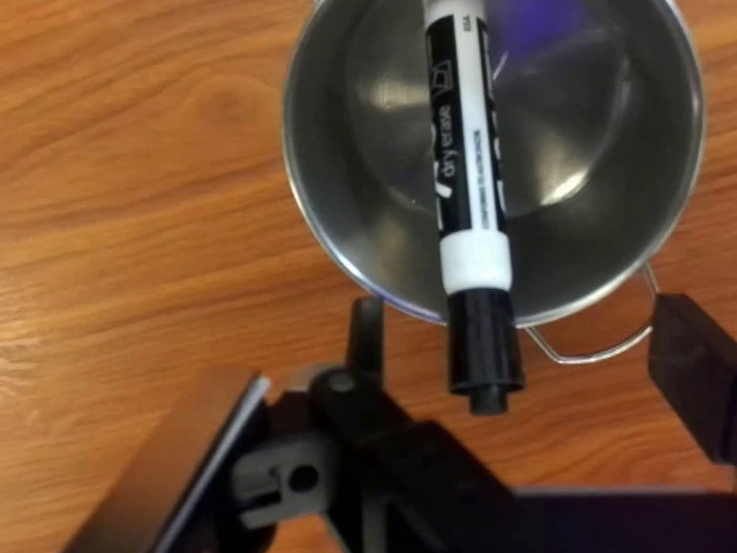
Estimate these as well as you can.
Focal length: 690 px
Prompt: Could you estimate how far the spot at (272, 197) is from the camera in cm? Round it. Reply in plain English.
Response: 25 centimeters.

Prompt: The marker located at (468, 141) is how far from the camera in cm? Round it. Reply in plain English.
Response: Maybe 18 centimeters.

Prompt: Which has the larger depth value, the spot at (159, 536) or the spot at (504, 386)? Reply in plain English.
Response: The spot at (504, 386) is further away.

Prompt: Which one is closer to the lens, the spot at (671, 89) or the spot at (664, 279), in this image? Reply in plain English.
Response: The spot at (671, 89), it seems.

Prompt: Which of these two is further from the camera: the spot at (327, 263), the spot at (594, 499)? Reply in plain English.
Response: The spot at (327, 263), by depth.

Prompt: Estimate how far the spot at (272, 197) lies from the spot at (159, 536) in the physical scene. Measure in cm. Round it. Reply in plain English.
Response: About 17 centimeters, straight-line.

